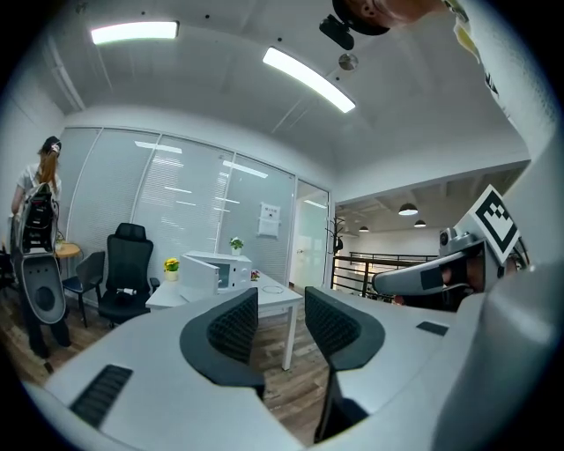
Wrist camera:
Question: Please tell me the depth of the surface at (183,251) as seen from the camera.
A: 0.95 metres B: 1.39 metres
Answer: B

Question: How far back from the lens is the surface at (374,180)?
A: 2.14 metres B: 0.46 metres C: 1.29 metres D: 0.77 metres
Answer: A

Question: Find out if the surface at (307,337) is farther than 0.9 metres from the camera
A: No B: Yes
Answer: B

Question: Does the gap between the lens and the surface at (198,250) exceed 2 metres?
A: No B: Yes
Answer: A

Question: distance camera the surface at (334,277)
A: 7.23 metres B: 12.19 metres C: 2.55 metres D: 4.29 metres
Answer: C

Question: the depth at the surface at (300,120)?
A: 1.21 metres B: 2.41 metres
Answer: B

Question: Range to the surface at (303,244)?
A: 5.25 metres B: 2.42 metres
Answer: B

